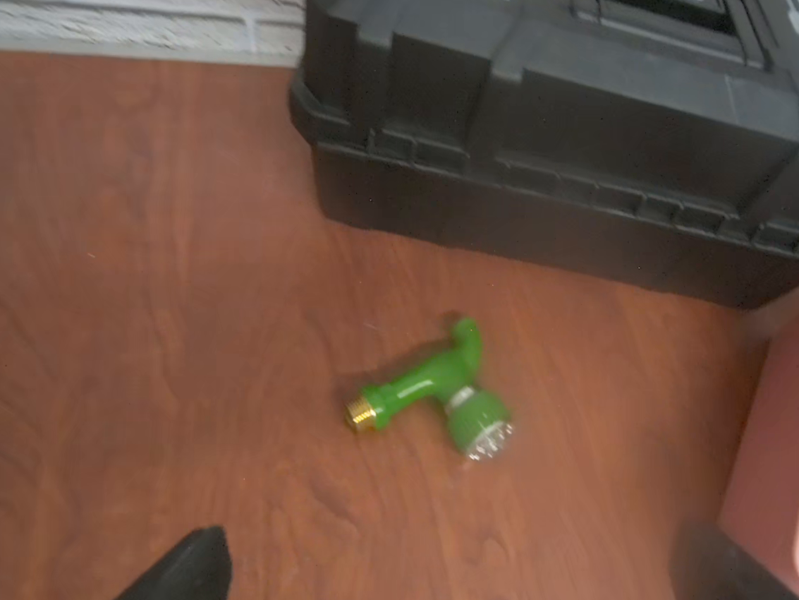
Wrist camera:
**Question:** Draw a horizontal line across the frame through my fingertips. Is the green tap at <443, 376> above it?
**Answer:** yes

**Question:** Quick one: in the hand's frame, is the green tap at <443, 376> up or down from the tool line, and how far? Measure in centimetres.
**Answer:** down by 11 centimetres

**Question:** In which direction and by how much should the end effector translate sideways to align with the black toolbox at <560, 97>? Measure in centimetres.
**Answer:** right by 6 centimetres

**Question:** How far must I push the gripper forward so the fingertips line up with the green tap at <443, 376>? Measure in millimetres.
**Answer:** 184 millimetres

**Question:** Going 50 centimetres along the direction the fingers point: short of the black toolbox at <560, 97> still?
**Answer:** no

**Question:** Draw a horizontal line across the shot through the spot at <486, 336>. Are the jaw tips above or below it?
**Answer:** below

